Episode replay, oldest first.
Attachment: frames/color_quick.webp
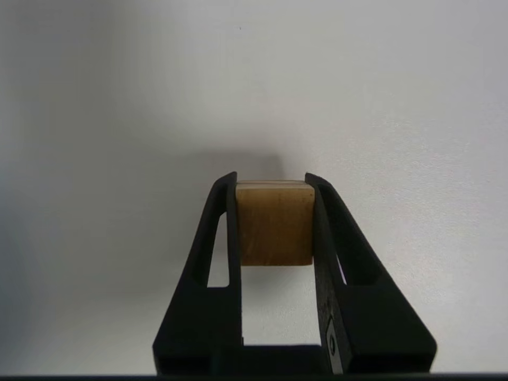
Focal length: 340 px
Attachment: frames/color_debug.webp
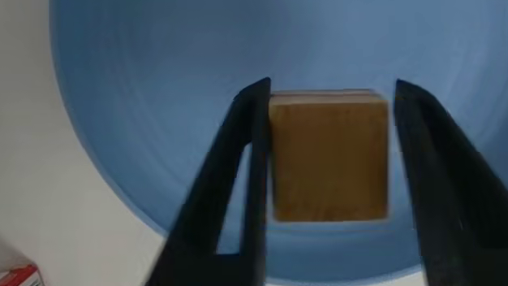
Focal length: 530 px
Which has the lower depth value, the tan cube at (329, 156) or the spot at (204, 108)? The tan cube at (329, 156).
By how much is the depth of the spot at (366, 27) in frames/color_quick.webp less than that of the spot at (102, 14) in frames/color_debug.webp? 6.6cm.
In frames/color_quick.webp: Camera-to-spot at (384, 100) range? 14.9cm.
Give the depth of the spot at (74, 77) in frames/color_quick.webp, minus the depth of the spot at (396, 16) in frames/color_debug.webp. -5.9cm.
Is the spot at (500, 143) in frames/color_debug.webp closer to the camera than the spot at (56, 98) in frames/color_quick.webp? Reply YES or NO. NO.
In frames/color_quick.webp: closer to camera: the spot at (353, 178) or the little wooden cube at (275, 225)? The little wooden cube at (275, 225).
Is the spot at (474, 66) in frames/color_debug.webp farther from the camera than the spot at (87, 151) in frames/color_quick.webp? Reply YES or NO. YES.
